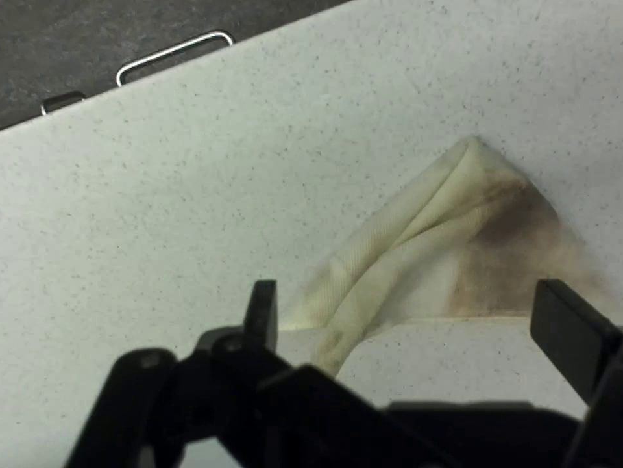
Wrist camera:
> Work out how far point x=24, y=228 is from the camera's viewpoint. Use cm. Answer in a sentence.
Point x=24, y=228 sits about 33.5 centimetres away.
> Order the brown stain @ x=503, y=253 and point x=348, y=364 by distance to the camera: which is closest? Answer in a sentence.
The brown stain @ x=503, y=253 is nearer.
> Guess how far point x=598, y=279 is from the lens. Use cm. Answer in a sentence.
It's about 34.7 centimetres away.
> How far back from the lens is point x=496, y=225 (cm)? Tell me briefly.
About 31.9 centimetres from the camera.
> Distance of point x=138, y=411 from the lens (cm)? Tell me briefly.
Roughly 9.2 centimetres.
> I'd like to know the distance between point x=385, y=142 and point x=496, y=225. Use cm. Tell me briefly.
Roughly 9.3 centimetres.
